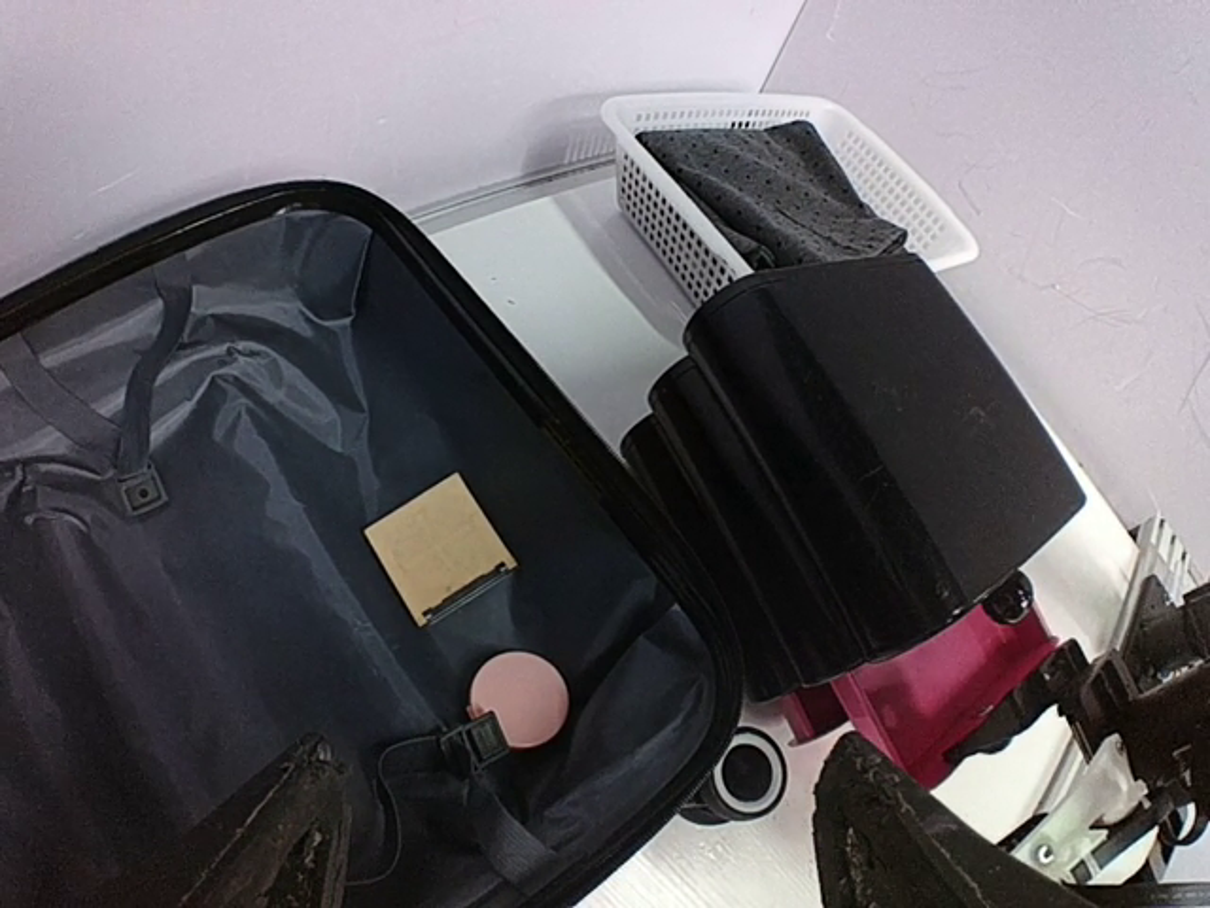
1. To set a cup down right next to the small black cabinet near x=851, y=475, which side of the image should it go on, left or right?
right
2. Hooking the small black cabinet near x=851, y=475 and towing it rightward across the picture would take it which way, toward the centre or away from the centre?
away from the centre
